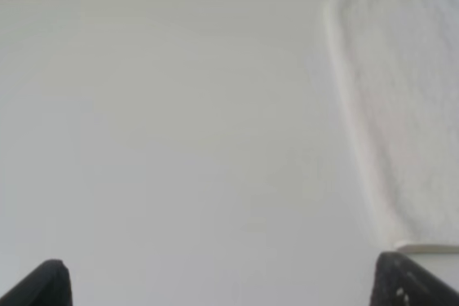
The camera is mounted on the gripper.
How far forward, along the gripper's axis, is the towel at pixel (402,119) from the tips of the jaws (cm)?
34.4 centimeters
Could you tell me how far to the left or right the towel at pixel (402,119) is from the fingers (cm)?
right: 18.8 centimeters
